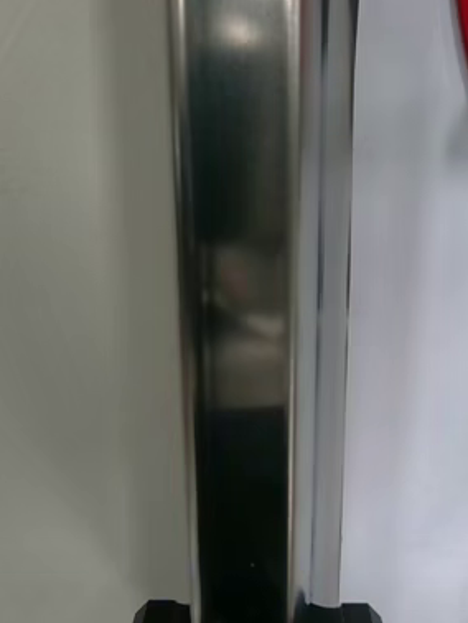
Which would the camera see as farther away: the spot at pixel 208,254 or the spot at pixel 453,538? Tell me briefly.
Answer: It would be the spot at pixel 453,538.
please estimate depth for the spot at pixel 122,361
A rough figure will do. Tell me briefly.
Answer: 10 cm, roughly.
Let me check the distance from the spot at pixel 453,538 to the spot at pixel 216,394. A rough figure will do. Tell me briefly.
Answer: I'd say 7 cm.
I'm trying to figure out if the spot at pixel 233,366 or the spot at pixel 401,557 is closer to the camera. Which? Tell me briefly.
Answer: It looks like the spot at pixel 233,366 is nearer.
